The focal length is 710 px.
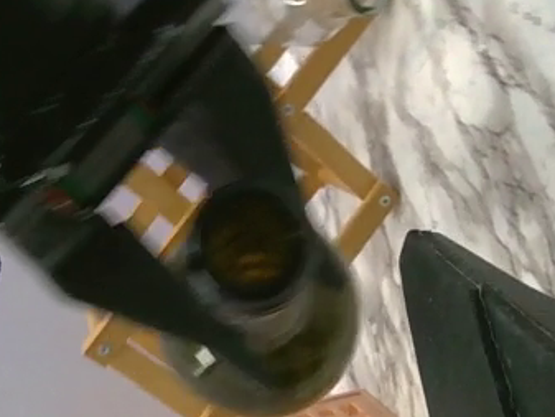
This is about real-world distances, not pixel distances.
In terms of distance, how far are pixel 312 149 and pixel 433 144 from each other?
87 mm

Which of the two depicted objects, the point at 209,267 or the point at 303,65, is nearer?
the point at 209,267

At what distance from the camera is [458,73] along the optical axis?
449 mm

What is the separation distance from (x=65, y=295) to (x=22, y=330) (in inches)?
23.72

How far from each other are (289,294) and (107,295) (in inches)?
1.87

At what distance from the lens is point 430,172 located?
0.50 meters

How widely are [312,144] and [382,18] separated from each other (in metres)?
0.11

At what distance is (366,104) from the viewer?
0.57 metres

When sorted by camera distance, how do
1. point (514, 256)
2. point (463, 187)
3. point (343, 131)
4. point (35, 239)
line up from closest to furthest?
1. point (35, 239)
2. point (514, 256)
3. point (463, 187)
4. point (343, 131)

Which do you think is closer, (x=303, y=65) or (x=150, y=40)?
(x=150, y=40)

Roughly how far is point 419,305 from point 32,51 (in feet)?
0.34

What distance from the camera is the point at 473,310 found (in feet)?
0.37

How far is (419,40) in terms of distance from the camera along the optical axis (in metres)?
0.48

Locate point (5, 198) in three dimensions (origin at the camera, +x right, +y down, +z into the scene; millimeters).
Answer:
(-60, -2, 153)

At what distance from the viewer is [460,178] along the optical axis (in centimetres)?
46.4

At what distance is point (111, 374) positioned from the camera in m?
0.73

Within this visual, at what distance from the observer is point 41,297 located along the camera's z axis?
72.8cm

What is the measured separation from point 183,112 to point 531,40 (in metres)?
0.27

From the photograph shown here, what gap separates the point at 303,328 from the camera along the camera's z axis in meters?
0.22

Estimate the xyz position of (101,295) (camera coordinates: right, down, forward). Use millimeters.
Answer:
(-41, 20, 163)

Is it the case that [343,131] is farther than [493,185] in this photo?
Yes

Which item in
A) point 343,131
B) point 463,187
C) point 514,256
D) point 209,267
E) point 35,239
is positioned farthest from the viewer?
point 343,131

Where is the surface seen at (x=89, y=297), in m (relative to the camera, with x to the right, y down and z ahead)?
(-0.043, 0.020, 0.162)
